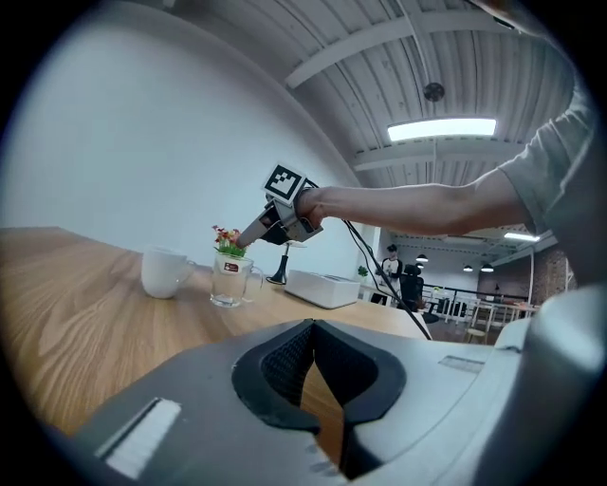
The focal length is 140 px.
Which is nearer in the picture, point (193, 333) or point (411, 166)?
point (193, 333)

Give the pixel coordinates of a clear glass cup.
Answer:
(229, 282)

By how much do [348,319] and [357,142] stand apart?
8.364 ft

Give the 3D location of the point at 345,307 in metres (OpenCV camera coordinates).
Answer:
(0.138, 0.217, 0.454)

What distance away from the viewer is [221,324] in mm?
180

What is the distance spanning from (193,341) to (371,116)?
2485mm

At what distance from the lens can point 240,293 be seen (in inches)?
10.68

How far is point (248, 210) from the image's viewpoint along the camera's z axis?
1.121 metres

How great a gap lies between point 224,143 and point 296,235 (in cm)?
112.6

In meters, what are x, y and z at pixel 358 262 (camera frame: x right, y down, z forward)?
(1.121, 0.401, 2.905)

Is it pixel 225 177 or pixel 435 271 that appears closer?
pixel 225 177

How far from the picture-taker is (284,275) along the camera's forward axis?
0.693 m

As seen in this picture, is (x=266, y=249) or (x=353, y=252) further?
(x=353, y=252)

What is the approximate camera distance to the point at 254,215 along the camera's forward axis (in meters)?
1.161

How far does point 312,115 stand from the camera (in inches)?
55.18

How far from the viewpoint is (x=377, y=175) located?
100.85 inches

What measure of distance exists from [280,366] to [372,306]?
58.8cm

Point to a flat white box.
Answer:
[327, 288]

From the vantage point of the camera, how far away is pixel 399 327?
30.4 centimetres
